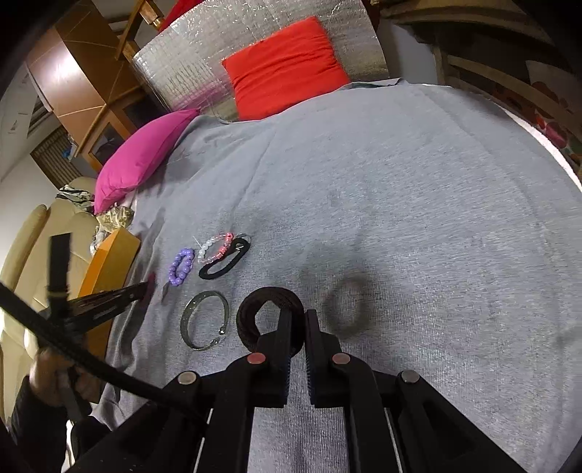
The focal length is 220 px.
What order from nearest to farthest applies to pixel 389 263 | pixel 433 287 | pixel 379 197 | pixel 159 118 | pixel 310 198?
pixel 433 287 → pixel 389 263 → pixel 379 197 → pixel 310 198 → pixel 159 118

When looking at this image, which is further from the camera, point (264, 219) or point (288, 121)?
point (288, 121)

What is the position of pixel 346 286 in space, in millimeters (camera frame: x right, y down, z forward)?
(38, 23, 162)

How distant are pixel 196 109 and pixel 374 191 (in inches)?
29.28

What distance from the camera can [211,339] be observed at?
184 millimetres

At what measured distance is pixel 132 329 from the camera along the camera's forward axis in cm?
25.2

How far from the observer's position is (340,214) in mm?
204

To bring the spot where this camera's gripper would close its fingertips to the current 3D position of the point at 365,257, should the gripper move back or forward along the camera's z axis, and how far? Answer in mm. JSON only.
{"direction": "forward", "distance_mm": 41}

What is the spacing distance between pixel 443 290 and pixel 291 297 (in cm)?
10.4

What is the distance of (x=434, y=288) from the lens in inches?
5.20

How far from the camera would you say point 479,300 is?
11.1 cm

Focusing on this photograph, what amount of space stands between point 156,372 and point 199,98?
3.424ft

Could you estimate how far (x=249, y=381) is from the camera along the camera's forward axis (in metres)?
0.063

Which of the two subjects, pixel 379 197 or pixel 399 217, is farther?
pixel 379 197

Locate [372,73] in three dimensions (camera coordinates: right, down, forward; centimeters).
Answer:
(29.6, -70.2, 60.4)

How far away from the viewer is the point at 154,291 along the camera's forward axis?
11.03 inches

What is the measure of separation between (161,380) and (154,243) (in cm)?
27.3

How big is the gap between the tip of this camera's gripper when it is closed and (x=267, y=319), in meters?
0.045

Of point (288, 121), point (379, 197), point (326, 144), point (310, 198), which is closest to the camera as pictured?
point (379, 197)

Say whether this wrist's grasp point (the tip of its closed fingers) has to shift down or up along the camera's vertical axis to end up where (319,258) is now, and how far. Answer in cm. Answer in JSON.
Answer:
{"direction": "up", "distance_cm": 3.5}

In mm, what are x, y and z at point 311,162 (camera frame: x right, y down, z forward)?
(21, -123, 275)

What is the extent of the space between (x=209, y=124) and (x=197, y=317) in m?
0.622

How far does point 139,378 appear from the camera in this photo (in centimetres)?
19.6

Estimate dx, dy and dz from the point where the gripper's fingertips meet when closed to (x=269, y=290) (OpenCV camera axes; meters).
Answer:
(-0.017, -0.015, 0.006)

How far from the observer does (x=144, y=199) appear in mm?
557

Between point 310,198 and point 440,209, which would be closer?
point 440,209

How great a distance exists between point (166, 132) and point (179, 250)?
464 millimetres
